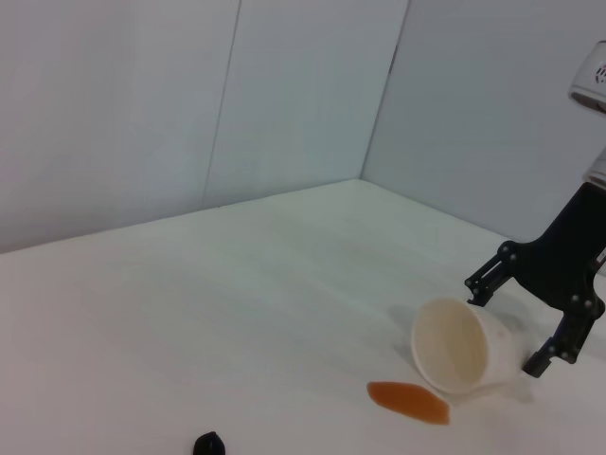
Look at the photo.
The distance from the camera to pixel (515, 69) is 81.1 centimetres.
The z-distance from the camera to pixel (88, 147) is 51.5 centimetres.
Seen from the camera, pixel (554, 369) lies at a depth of 52.1 centimetres.
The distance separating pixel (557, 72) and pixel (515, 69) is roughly 5.5 centimetres.
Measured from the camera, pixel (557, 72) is 78.2 centimetres away.
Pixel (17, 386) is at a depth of 32.6 centimetres.
